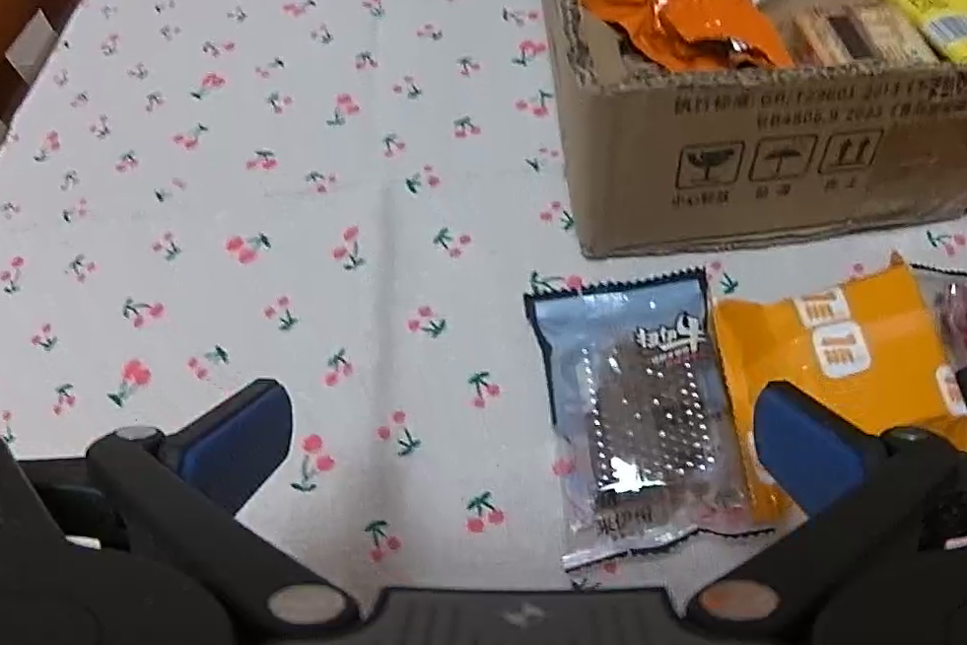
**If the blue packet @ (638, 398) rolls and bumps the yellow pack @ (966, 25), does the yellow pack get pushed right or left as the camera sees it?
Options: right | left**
right

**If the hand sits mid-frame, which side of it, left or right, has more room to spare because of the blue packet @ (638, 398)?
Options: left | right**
left

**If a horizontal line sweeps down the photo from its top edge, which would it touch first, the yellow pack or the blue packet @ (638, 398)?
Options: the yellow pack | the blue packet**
the yellow pack

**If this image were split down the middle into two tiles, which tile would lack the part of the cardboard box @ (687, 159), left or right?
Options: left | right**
left

